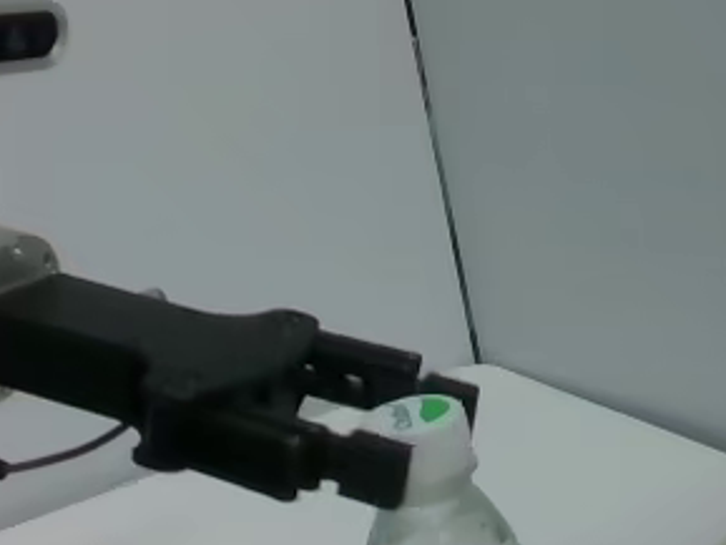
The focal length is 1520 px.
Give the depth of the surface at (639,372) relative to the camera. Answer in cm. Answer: 89.1
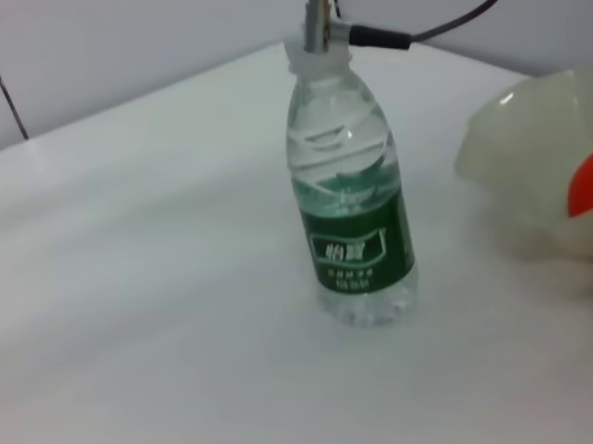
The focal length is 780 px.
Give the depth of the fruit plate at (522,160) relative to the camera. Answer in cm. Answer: 54.4
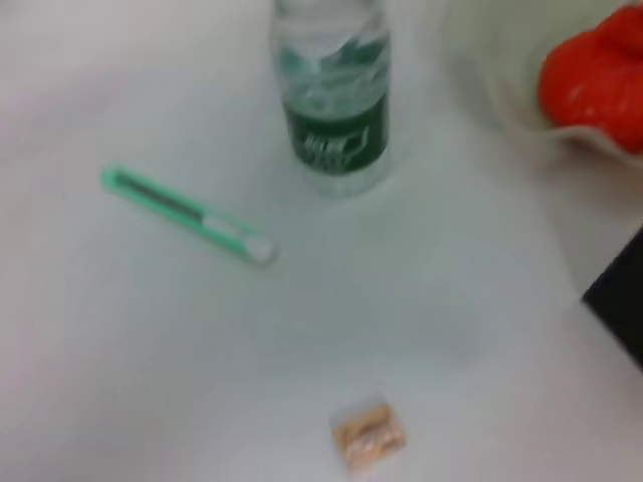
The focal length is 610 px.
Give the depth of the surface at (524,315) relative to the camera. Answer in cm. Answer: 33.6
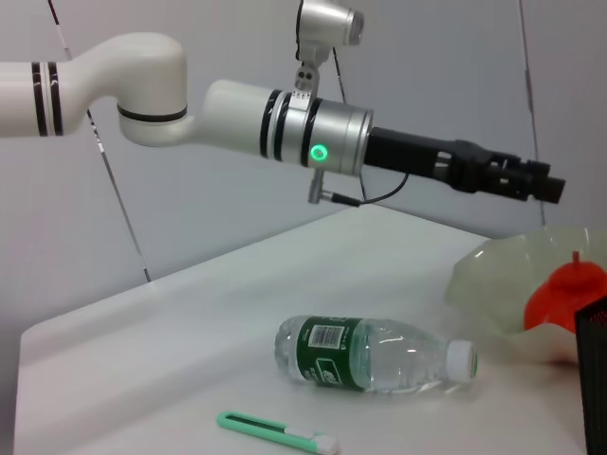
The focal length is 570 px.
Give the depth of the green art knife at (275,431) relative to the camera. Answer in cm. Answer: 47.3
